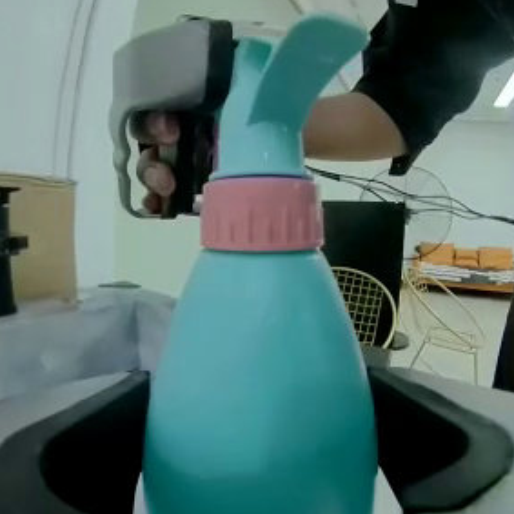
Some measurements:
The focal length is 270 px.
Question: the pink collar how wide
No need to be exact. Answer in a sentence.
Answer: From the image, the width of the pink collar is estimated at 22 mm.

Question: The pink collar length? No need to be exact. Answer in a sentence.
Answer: Measured along its longest side, the pink collar is about 37 mm.

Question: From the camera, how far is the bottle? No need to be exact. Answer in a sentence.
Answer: The estimated depth of the bottle from the camera is 69 mm.

